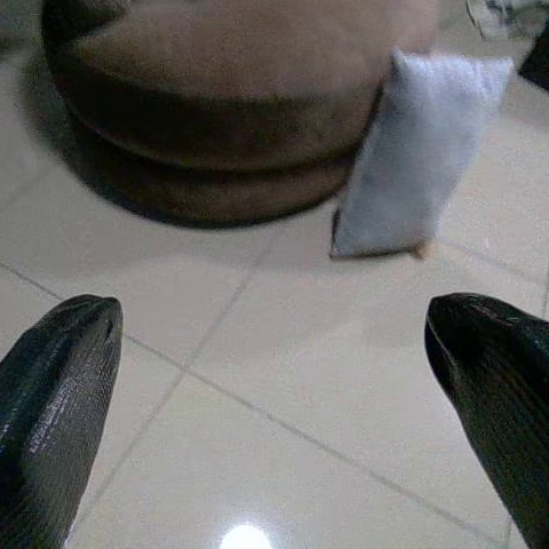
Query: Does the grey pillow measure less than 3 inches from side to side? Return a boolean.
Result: false
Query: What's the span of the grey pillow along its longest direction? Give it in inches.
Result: 15.4 inches
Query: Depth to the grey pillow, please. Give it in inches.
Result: 33.0 inches
